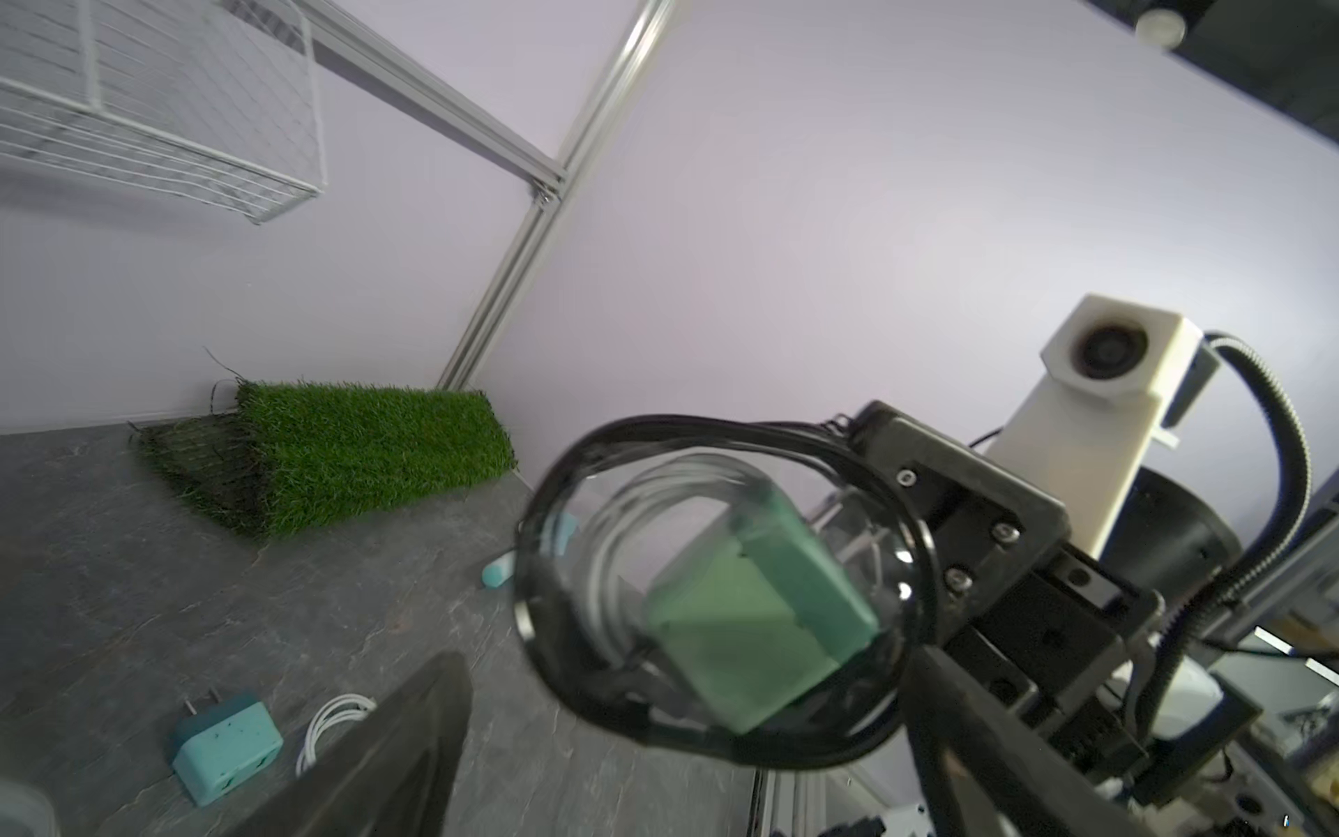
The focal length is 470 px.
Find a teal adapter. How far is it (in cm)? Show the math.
Position in the image: (225, 742)
Endpoints: (201, 711), (246, 779)
Apparent size = sqrt((246 - 201)**2 + (779 - 711)**2) = 82 px
True size ~ 4.9 cm
Depth = focal length * true size / apparent size = 470 * 4.9 / 82 = 28.1 cm
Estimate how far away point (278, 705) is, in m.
0.35
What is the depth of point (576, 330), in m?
0.78
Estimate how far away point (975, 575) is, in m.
0.13
